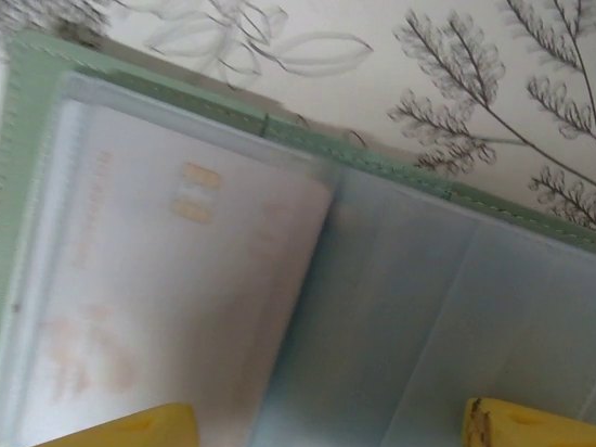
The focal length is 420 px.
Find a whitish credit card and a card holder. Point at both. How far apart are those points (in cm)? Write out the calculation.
Whitish credit card: pixel (180, 281), depth ≈ 9.6 cm
Card holder: pixel (463, 326), depth ≈ 9.4 cm
Offset in the image plane ≈ 6.4 cm
Depth offset = 9.6 - 9.4 = 0.2 cm
Total distance = sqrt(offset in the image plane^2 + depth offset^2) = sqrt(6.4^2 + 0.2^2) = 6.4 cm
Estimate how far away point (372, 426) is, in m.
0.10
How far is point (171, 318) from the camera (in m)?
0.10
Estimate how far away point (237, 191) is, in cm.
9.1
